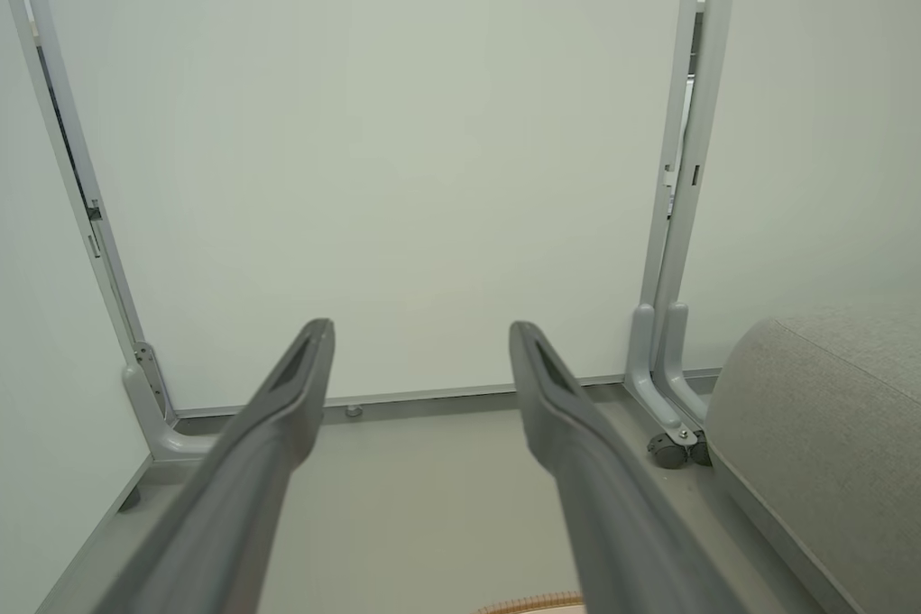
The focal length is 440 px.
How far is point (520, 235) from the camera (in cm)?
78.3
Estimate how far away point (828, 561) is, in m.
0.46
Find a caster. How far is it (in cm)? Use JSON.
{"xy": [666, 452], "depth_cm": 76.1}
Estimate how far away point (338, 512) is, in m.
0.73
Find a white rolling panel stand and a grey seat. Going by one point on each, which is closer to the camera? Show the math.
White rolling panel stand: at (401, 147), depth ≈ 71.3 cm
Grey seat: at (846, 426), depth ≈ 44.8 cm
Depths: 44.8 < 71.3
Answer: grey seat
